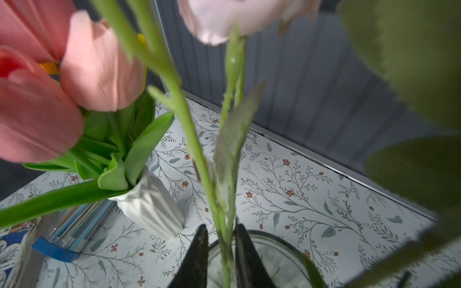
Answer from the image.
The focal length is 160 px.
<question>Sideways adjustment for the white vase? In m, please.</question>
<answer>left 0.098 m</answer>
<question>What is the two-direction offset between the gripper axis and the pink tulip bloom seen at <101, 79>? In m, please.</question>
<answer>left 0.060 m, then up 0.078 m</answer>
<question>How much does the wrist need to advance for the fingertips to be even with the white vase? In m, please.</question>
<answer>0.087 m</answer>
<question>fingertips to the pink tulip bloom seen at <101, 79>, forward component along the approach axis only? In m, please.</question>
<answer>0.020 m</answer>
